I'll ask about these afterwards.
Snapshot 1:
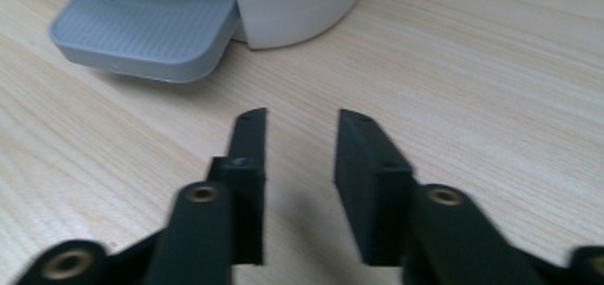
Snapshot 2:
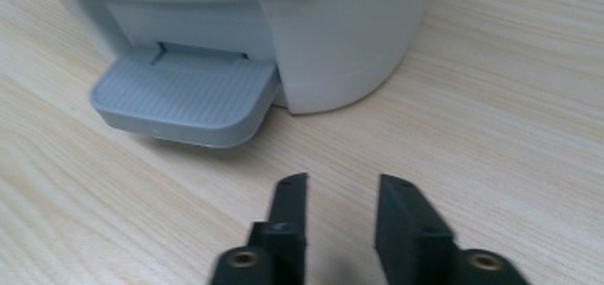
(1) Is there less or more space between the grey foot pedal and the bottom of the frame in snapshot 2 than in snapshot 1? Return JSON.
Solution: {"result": "less"}
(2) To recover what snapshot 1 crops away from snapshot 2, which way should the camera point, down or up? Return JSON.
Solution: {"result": "up"}
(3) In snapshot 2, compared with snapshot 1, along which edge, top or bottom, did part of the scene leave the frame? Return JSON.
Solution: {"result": "bottom"}
